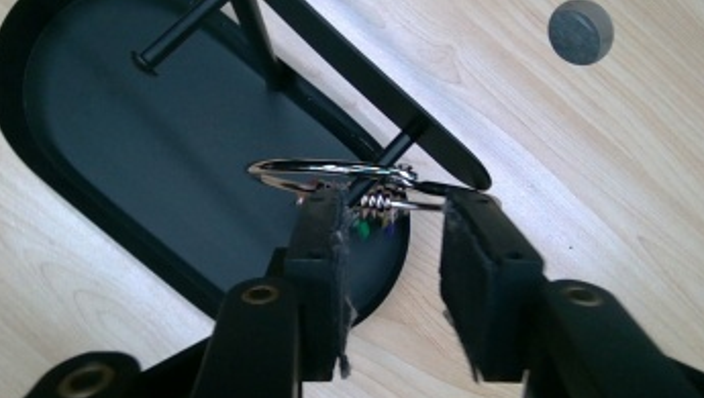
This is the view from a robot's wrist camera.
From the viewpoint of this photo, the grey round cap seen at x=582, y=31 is 0.33 meters away.
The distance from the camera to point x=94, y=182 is 0.31 meters.
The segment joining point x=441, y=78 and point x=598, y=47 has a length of 0.12 meters.
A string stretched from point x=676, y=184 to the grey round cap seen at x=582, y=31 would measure 0.13 meters.
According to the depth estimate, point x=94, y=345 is 0.30 meters from the camera.
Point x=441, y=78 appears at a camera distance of 0.32 meters.
